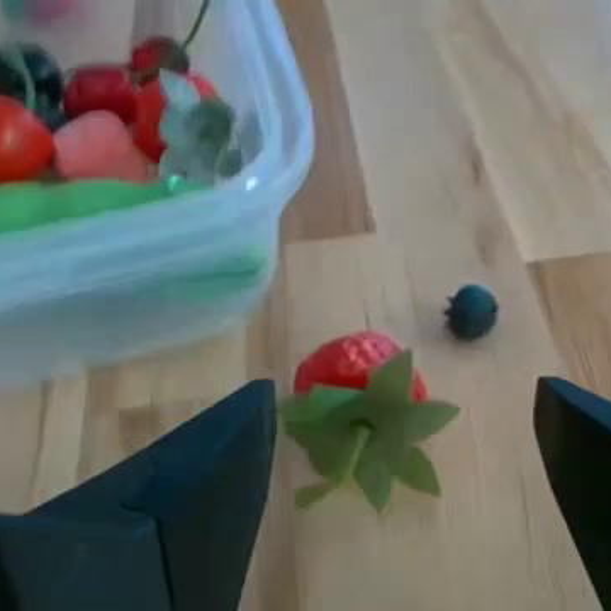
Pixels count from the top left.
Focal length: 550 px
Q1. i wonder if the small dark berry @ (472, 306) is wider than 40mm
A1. no

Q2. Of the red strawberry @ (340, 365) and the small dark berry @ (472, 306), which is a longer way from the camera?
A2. the small dark berry

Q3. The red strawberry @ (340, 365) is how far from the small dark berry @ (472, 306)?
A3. 4.9cm

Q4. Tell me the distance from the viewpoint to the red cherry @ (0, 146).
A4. 14.8cm

